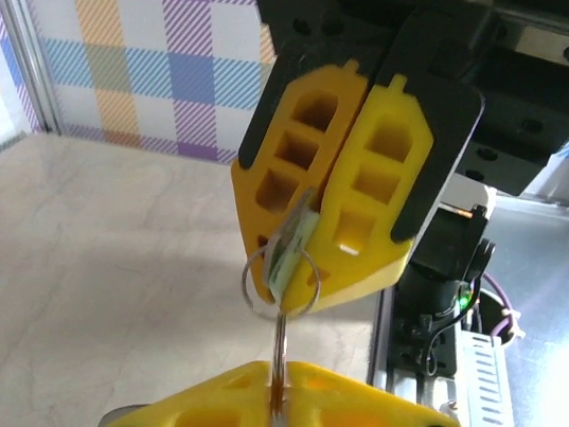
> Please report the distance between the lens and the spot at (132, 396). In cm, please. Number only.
38.8
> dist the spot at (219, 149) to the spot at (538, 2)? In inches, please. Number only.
30.2
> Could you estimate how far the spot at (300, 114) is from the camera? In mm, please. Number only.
112
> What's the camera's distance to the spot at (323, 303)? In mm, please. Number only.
111
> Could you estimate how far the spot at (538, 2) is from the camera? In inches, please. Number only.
4.1
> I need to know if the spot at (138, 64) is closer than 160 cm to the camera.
yes
